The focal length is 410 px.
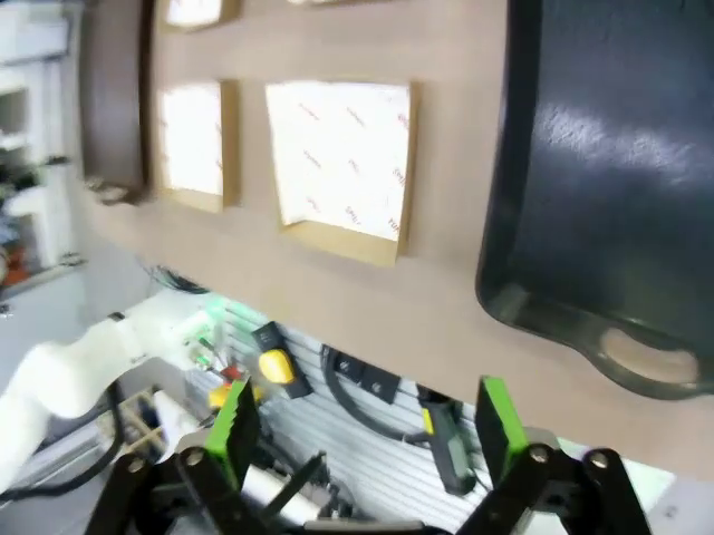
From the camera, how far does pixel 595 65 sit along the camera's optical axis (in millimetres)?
205

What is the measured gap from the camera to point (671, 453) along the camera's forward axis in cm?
25.2

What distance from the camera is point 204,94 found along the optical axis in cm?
40.0

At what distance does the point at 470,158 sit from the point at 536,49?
95mm

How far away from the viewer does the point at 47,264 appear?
10.522 feet

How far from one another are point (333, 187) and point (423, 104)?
11.4cm

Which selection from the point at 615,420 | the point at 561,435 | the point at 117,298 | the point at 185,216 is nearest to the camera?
the point at 615,420

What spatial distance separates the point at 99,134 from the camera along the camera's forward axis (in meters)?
0.59

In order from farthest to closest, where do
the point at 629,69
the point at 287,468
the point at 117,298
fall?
the point at 117,298
the point at 287,468
the point at 629,69

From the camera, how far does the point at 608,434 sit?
0.28 m

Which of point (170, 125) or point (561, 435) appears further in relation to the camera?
point (170, 125)

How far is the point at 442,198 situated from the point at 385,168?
0.06 m

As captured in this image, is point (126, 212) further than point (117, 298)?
No

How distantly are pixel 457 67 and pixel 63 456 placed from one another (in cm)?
507.6

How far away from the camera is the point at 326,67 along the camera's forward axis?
0.32 metres

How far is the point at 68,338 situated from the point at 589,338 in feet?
14.81

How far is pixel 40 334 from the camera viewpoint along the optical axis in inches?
121.45

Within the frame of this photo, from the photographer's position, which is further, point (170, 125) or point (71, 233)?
point (71, 233)

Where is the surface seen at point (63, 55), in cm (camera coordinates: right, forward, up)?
(-289.3, 270.7, 214.1)

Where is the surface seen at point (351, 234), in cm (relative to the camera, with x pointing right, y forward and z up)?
(-0.9, 36.2, 3.8)

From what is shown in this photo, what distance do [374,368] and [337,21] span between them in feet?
1.49

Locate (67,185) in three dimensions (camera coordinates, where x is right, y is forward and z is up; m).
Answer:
(-2.902, 3.174, 0.896)

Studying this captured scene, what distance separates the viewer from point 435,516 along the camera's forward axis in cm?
63.6
